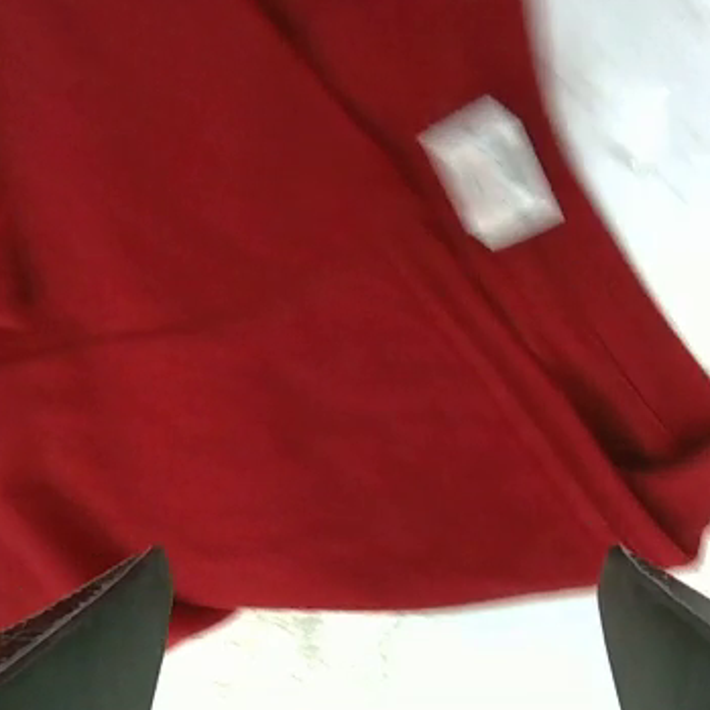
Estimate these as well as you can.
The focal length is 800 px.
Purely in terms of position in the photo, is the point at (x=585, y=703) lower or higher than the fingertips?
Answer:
Lower.
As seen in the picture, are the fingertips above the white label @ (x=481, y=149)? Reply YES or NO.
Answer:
NO.
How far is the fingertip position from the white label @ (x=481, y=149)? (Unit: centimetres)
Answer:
9.7 cm.
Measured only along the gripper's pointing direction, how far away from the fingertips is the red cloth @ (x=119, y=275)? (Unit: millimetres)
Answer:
97 mm.
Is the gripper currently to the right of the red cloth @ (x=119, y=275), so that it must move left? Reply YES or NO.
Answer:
YES.
